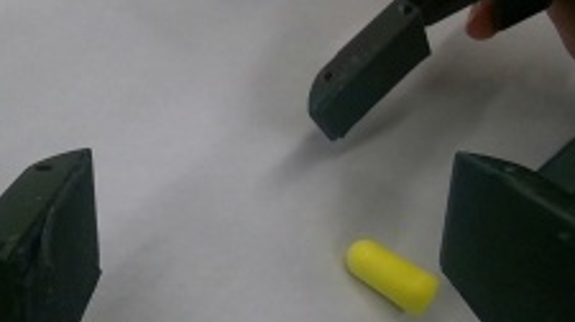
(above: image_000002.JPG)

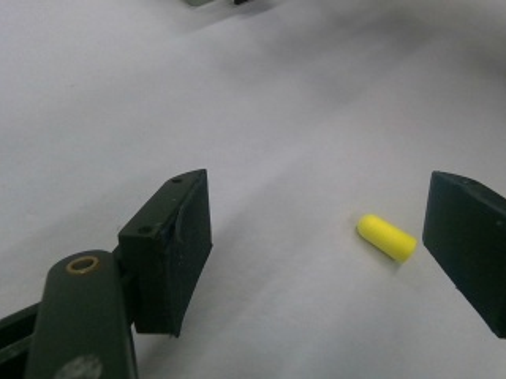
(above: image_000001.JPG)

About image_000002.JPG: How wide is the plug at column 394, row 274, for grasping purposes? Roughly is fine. 1cm
